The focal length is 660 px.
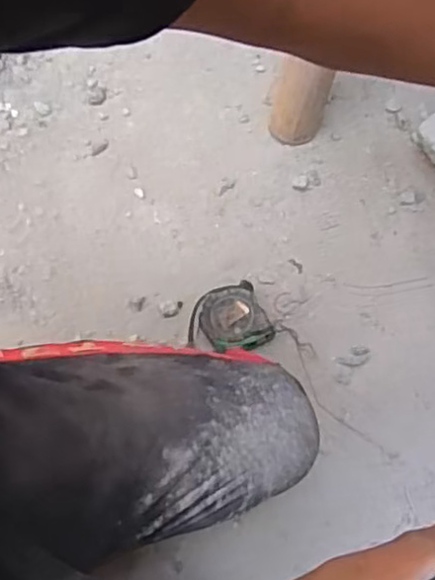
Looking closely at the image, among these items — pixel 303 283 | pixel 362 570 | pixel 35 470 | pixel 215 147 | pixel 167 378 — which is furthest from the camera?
pixel 215 147

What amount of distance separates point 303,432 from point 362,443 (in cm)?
17.7

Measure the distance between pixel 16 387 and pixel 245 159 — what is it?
48.5 cm

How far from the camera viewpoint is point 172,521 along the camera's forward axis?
0.542m

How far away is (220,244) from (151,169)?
143 mm

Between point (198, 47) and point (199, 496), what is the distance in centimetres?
62.7

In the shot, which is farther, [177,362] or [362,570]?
[177,362]

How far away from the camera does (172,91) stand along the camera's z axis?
3.029 feet

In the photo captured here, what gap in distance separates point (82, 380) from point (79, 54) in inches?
22.45

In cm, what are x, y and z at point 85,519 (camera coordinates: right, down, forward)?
(-9.5, 17.0, 50.4)

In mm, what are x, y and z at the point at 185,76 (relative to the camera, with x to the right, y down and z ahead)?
(-41, -293, 930)

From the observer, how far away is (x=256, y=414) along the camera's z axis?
55.9cm

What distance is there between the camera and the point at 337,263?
0.806m

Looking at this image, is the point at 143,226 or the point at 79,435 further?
the point at 143,226

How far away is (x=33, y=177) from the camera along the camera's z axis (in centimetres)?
88.8

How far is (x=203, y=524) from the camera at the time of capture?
1.868 feet

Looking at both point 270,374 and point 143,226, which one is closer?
point 270,374

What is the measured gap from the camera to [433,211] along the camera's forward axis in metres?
0.829

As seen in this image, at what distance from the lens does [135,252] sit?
84.1 centimetres

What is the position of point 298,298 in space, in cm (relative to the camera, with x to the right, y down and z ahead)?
(10.0, 1.1, 79.7)

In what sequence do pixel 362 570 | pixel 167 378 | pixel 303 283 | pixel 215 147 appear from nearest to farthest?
pixel 362 570
pixel 167 378
pixel 303 283
pixel 215 147

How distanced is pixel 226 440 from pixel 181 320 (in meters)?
0.279

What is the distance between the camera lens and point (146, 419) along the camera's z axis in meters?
0.522
